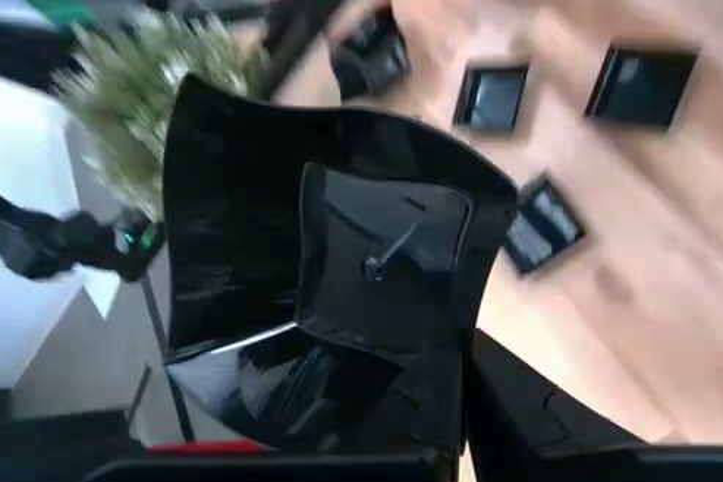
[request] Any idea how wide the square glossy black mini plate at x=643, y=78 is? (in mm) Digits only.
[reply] 61
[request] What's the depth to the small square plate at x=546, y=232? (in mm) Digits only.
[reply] 367
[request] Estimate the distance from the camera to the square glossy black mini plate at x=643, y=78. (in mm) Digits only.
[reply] 340
